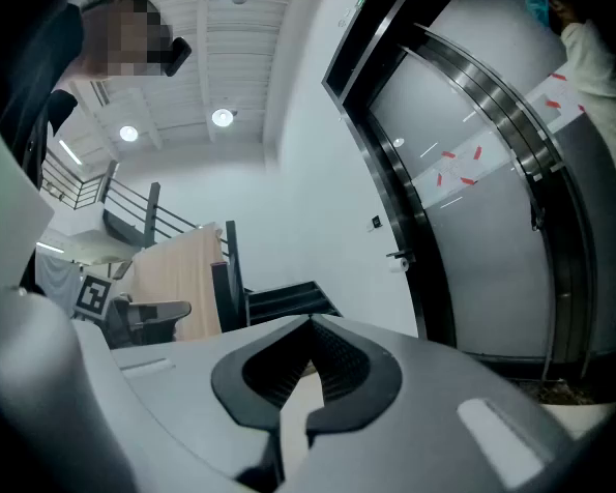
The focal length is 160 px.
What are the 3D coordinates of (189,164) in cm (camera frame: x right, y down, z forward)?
(-365.8, -250.0, 381.6)

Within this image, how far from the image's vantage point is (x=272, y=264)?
387.3 centimetres

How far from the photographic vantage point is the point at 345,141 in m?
1.419

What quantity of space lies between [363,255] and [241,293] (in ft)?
6.185

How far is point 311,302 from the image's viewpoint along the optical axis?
2.468 m

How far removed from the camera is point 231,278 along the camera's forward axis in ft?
4.771

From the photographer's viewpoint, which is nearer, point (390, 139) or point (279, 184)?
point (390, 139)

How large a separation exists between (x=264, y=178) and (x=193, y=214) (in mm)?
2250

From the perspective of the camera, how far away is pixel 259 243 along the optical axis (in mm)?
3894

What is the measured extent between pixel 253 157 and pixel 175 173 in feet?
8.121

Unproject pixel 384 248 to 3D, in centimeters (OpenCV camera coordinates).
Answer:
(62.9, 1.6, 121.2)

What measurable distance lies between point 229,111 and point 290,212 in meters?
3.093

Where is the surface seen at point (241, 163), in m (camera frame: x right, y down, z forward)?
(-2.065, -2.568, 4.290)

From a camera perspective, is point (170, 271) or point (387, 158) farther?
point (170, 271)

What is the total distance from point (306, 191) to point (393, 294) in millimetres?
2040

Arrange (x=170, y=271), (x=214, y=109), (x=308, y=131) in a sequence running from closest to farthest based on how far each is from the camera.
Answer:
(x=170, y=271) → (x=308, y=131) → (x=214, y=109)

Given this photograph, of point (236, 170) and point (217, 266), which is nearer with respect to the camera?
point (217, 266)

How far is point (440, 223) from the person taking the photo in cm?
88.3

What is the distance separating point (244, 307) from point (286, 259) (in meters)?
1.894

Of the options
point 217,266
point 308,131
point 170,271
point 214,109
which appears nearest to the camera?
point 217,266

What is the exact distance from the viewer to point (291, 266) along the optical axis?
3.874m

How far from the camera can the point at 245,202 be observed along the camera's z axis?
404.2 centimetres

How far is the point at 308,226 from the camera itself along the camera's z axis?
272.8 cm
